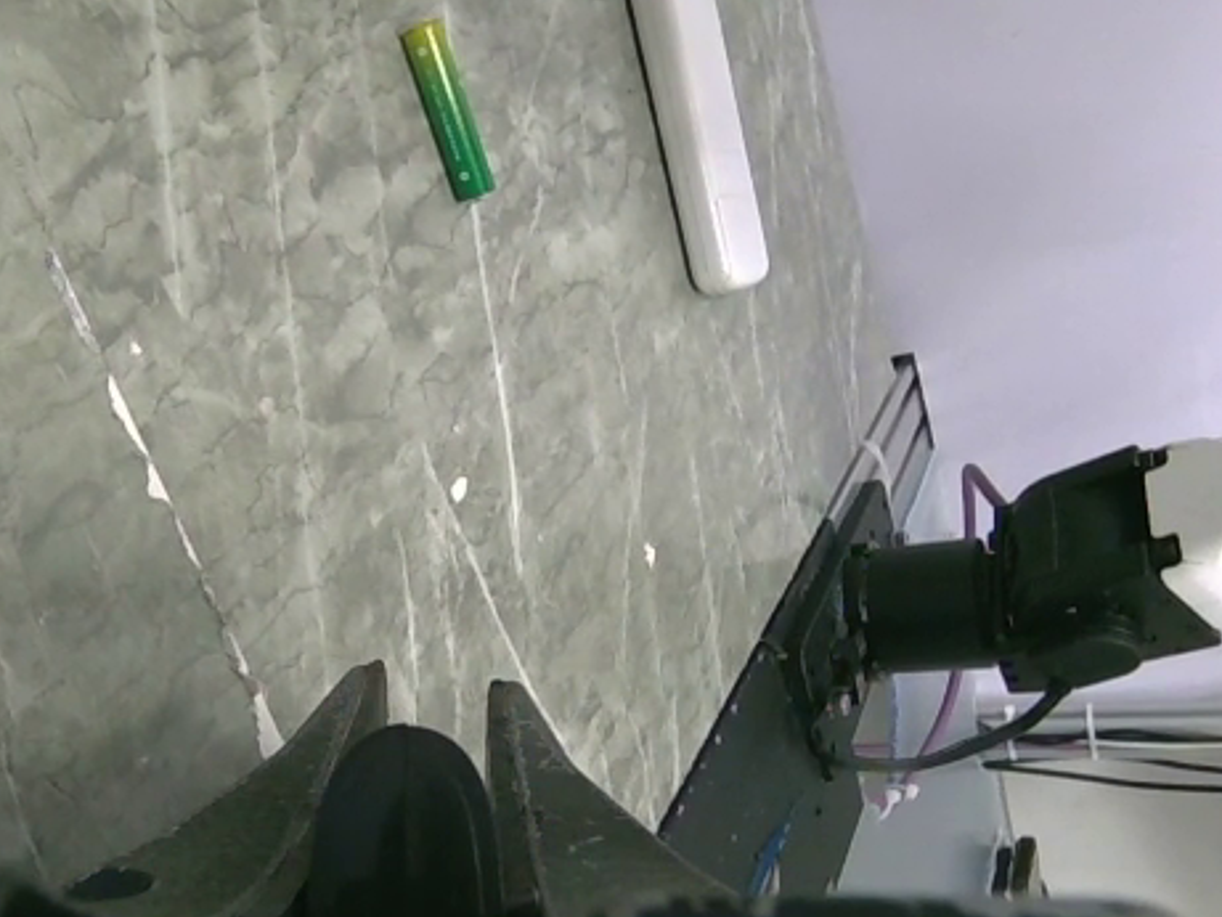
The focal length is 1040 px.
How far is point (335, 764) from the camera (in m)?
0.107
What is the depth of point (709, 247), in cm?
39.2
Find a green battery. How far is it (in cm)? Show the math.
Position in the image: (425, 41)
Edge pixels: (420, 26), (477, 197)
Size in pixels = √((477 − 420)² + (197 − 26)²) = 180 px
True size ≈ 4.3 cm
Distance from the camera = focal length × true size / size in pixels = 1040 × 4.3 / 180 = 24.8 cm
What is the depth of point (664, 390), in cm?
37.0
